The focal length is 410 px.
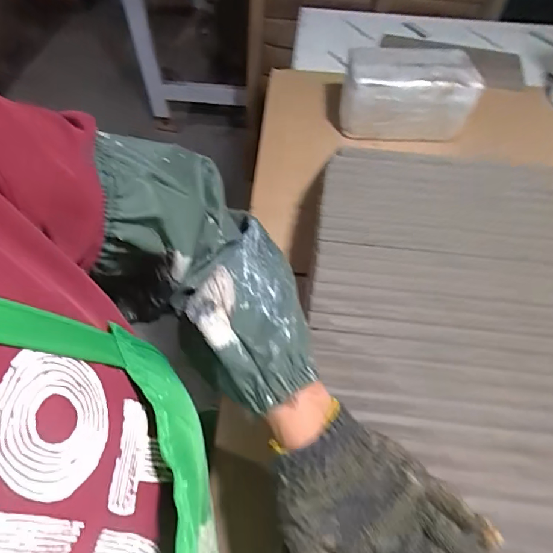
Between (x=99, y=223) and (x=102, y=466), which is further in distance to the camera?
(x=99, y=223)

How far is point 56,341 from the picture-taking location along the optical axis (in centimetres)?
17.5

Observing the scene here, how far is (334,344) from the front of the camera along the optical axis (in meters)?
0.379

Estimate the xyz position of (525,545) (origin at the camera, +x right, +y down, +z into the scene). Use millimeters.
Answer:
(178, 192, 295)

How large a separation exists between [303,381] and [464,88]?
546mm

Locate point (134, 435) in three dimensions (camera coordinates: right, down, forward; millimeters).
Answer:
(-67, 75, 194)

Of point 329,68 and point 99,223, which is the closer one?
point 99,223

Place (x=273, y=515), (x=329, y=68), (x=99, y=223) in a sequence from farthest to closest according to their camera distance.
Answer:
(x=329, y=68) → (x=273, y=515) → (x=99, y=223)

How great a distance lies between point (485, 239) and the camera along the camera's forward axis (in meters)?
0.452

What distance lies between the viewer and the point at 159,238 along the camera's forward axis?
27.5 cm

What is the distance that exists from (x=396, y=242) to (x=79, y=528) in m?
0.378

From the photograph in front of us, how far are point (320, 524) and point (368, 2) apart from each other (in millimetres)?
1582

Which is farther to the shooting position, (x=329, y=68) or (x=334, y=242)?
(x=329, y=68)

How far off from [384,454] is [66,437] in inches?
8.18

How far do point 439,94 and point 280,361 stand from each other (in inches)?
21.22

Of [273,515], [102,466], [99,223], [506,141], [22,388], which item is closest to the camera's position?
[22,388]

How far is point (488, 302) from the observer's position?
0.409 meters

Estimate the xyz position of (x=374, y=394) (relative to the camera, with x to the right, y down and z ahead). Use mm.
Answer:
(85, 102, 355)

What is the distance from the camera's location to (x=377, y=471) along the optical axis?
27.8 centimetres

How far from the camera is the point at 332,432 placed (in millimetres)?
281

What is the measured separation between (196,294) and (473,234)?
0.321 m

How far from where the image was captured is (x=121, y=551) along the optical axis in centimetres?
17.5

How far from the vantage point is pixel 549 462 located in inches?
12.90
